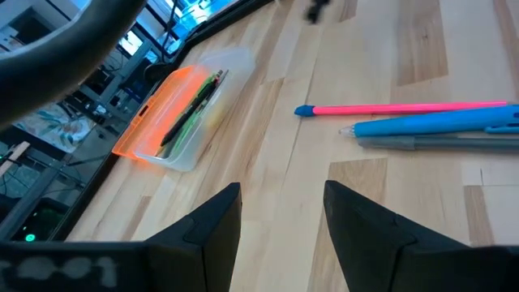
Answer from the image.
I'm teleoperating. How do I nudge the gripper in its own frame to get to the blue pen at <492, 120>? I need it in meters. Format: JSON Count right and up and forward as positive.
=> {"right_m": 0.131, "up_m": 0.017, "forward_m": 0.059}
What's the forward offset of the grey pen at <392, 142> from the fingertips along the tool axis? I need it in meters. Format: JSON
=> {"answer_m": 0.088}
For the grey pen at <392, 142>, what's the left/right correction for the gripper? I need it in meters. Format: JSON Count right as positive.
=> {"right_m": 0.086}
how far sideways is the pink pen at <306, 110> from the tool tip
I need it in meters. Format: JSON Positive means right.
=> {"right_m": 0.036}
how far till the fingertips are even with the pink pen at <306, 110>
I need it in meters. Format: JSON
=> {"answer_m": 0.172}
